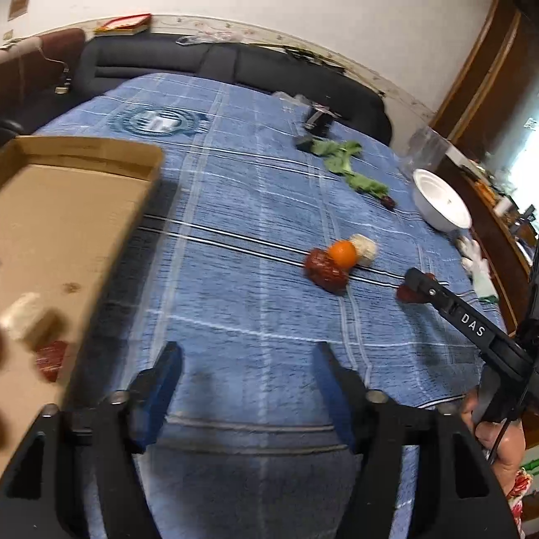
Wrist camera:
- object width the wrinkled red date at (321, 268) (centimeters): 2.4
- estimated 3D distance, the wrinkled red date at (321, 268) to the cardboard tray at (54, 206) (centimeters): 24.4
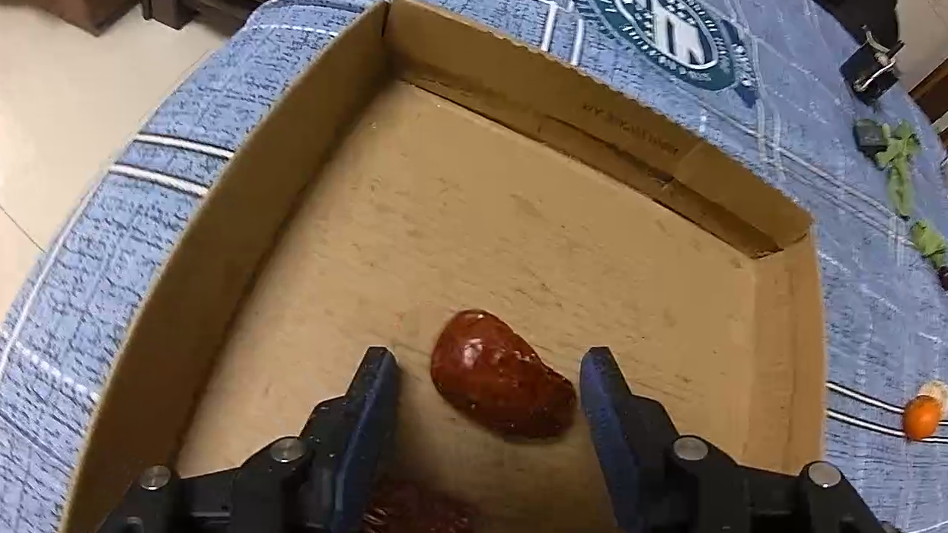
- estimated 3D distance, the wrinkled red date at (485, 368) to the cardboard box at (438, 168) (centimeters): 7.6
